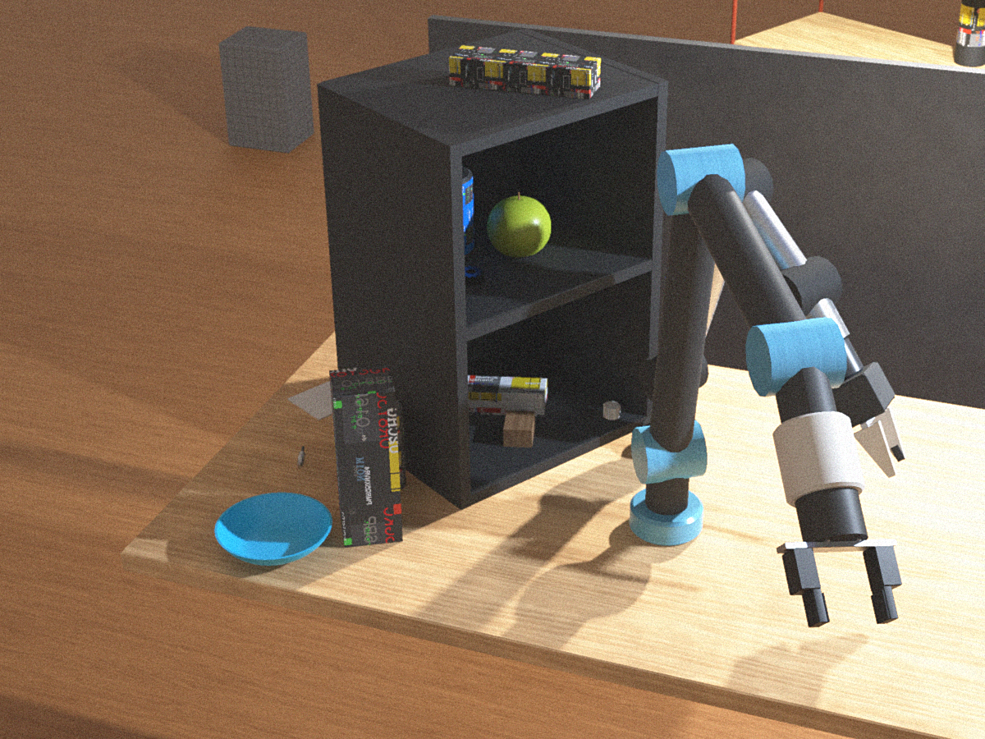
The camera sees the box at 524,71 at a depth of 1.96 meters.
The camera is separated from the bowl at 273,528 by 2.04 meters.
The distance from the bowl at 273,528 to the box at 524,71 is 0.65 meters.
